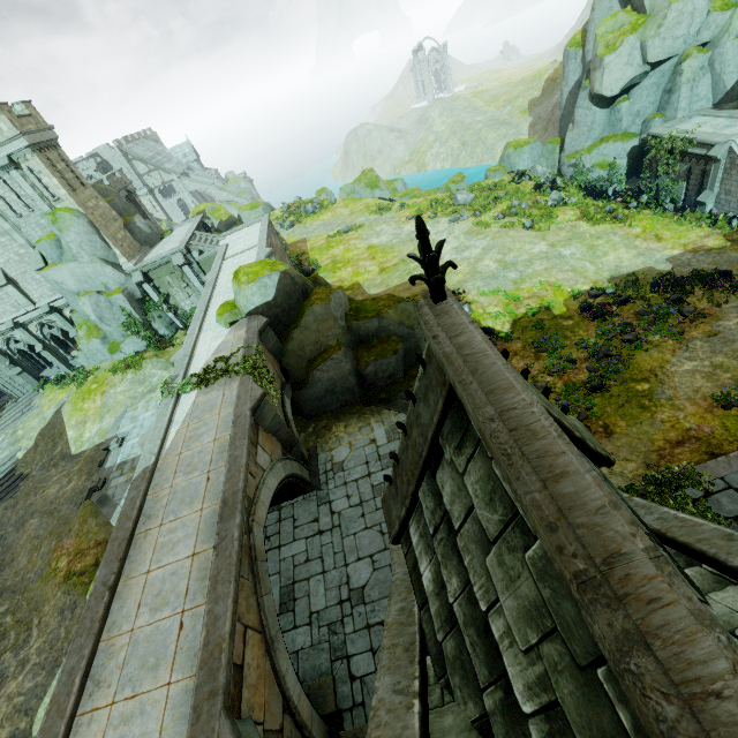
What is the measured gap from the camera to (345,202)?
42.3 m

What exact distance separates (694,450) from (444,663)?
1334 cm

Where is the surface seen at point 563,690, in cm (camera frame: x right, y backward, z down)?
(122, -232, 202)

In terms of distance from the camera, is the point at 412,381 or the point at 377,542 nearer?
the point at 377,542

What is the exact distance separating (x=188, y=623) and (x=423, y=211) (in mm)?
32237

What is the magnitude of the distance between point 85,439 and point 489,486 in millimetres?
30346

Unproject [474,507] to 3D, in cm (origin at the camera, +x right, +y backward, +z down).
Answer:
(97, -340, 128)

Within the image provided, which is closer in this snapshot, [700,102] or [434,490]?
[434,490]

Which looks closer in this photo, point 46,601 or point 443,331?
point 443,331

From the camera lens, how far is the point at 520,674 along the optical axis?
2.72m

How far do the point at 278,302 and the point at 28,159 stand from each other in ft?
68.8

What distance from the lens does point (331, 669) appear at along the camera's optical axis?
10781mm

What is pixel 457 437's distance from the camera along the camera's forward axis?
372 centimetres

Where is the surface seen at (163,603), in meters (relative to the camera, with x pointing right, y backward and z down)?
(-4.86, -8.72, 5.54)

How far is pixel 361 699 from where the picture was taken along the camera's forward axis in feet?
33.0

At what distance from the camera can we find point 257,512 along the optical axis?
10438mm

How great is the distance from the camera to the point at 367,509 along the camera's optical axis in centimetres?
1407

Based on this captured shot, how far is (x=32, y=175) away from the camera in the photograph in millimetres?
24078

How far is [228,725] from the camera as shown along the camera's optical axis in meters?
6.39

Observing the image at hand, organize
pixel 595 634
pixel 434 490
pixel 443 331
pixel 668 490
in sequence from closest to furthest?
pixel 595 634 → pixel 443 331 → pixel 434 490 → pixel 668 490

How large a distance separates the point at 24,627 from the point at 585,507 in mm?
25847

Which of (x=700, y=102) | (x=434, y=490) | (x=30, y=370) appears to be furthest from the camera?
(x=30, y=370)

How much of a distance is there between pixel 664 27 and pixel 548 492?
32.7 m
